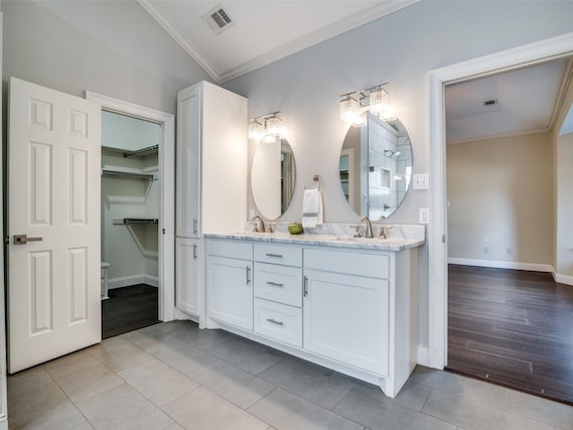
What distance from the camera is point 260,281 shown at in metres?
2.40

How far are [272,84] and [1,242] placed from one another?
2.58 meters

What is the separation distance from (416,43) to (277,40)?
4.47 feet

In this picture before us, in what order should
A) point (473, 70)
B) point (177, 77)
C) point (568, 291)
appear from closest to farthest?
1. point (473, 70)
2. point (177, 77)
3. point (568, 291)

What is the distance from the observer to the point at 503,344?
248cm

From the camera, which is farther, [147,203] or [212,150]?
[147,203]

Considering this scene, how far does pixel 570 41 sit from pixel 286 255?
2.18 metres

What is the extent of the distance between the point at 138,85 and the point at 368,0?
2.20 metres

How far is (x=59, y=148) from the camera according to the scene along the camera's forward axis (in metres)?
2.33

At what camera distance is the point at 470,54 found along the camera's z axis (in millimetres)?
2028

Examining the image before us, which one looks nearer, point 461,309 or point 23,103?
point 23,103

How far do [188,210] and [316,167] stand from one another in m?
1.35

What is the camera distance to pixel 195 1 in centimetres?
281

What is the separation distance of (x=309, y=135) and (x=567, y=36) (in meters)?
1.83

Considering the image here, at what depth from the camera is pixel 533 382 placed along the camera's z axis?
1.92m

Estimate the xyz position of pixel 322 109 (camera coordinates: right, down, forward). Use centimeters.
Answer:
(34, -98, 275)

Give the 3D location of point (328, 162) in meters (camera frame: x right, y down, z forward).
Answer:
(0.39, -0.48, 2.71)

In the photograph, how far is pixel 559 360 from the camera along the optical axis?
2214mm

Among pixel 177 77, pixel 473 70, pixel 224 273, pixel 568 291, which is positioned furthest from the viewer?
pixel 568 291

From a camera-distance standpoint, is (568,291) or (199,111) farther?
(568,291)

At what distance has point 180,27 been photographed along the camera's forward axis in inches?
122

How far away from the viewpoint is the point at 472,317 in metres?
3.14

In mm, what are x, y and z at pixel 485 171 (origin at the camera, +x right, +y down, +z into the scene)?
(3967, -860, 5879)
